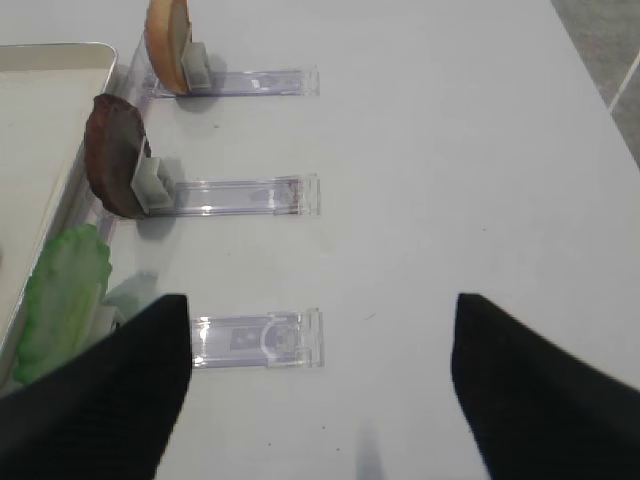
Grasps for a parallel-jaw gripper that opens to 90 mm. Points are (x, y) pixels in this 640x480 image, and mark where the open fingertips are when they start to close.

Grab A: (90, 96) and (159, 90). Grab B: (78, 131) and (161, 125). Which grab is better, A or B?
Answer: B

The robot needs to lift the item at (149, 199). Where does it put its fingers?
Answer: [[74, 138], [158, 137]]

